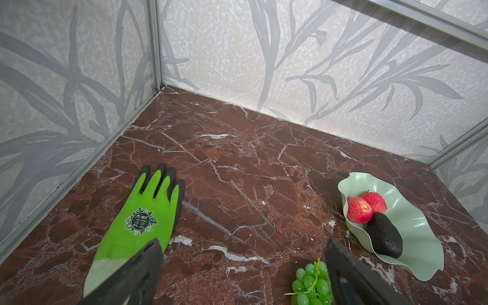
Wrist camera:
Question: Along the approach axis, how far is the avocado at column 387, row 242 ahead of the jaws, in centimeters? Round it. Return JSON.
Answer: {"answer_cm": 18}

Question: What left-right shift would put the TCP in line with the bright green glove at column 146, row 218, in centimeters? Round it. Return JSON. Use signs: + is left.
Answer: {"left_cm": 16}

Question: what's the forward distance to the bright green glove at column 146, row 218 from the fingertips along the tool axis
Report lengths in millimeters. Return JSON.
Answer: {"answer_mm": 157}

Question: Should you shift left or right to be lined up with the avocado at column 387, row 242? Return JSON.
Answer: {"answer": "right"}

